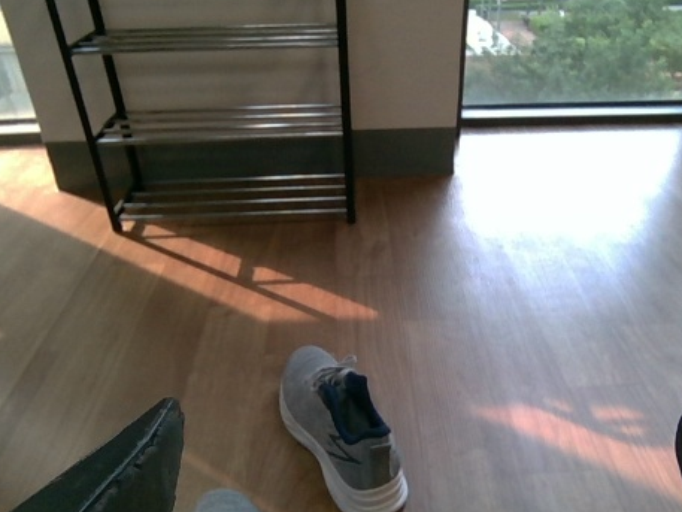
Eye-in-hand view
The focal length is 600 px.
Where along the depth axis is the spot at (x=636, y=38), counting from the camera?
A: 162 centimetres B: 94 centimetres
-> A
How far does the spot at (x=129, y=235) lie from the point of view of this shot?
A: 66 centimetres B: 124 centimetres
-> B
The spot at (x=588, y=242) is how far from the camera?
A: 71 centimetres B: 190 centimetres C: 43 centimetres D: 116 centimetres
-> D
what is distance of the spot at (x=60, y=211) to the camera
A: 135 centimetres B: 66 centimetres C: 94 centimetres
-> A
Is the spot at (x=263, y=382) more than 100 centimetres from where the picture was taken?
A: No B: Yes
-> A
